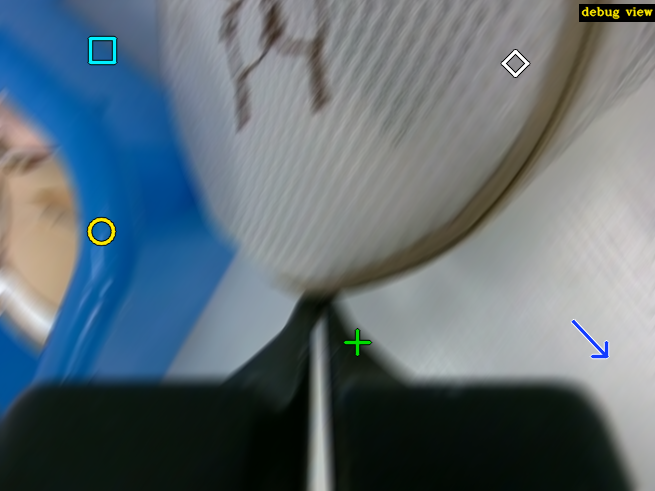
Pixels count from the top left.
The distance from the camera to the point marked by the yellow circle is 0.117 m.
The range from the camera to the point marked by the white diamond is 0.086 m.
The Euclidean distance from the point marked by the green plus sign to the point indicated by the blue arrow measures 0.137 m.
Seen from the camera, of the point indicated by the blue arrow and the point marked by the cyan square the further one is the point marked by the cyan square.
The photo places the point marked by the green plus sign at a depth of 0.101 m.
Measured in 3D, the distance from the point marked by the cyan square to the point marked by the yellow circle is 0.184 m.
